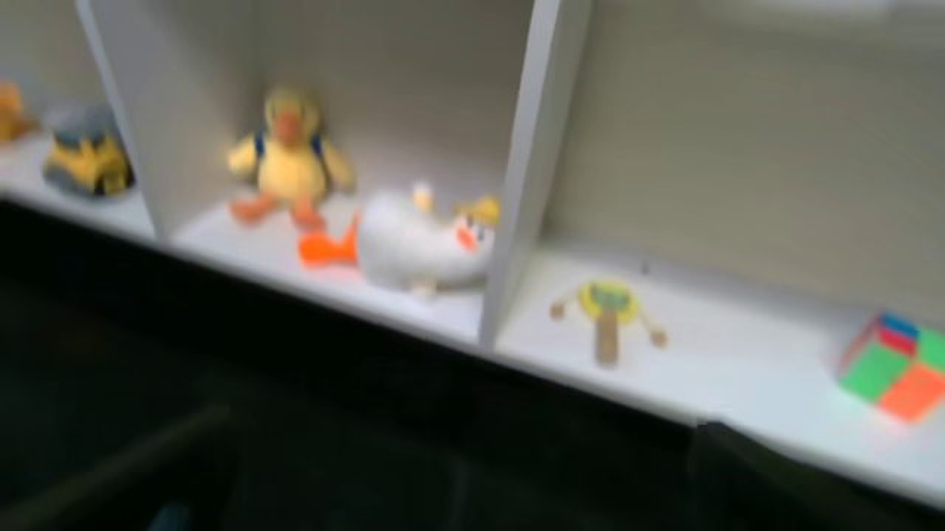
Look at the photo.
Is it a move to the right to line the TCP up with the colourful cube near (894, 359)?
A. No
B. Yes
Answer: B.
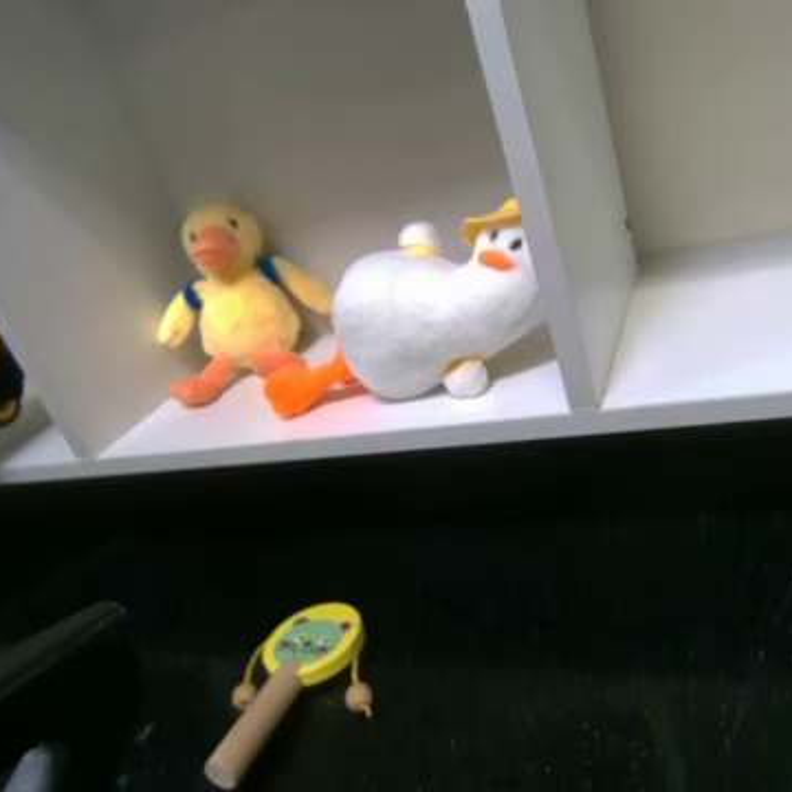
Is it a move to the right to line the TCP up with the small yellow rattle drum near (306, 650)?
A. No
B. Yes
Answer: A.
